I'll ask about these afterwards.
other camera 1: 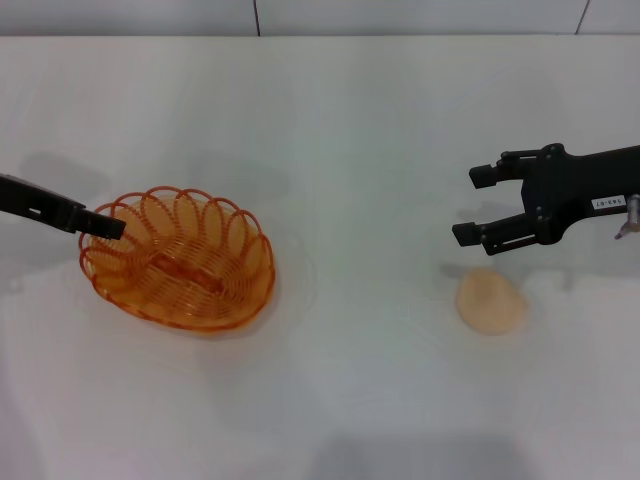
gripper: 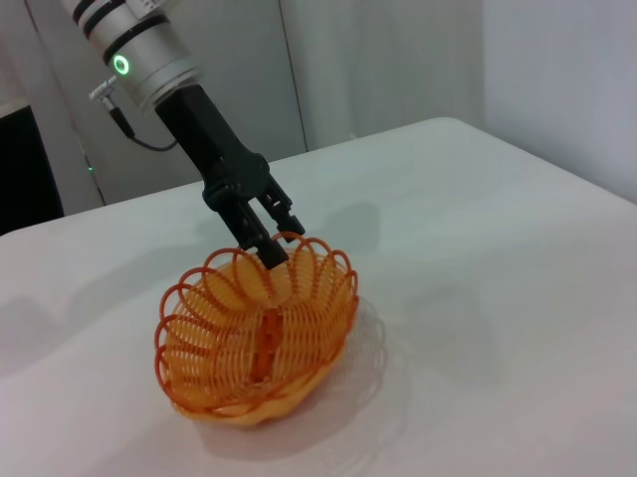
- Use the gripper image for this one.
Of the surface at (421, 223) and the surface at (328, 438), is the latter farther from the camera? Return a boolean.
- False
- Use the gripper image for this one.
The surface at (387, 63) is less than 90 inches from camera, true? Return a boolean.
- True
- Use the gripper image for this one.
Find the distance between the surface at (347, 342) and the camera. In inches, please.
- About 17.7 inches
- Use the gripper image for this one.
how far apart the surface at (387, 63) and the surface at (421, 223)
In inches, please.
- About 27.4 inches
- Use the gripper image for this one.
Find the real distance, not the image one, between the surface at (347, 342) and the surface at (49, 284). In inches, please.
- About 12.2 inches
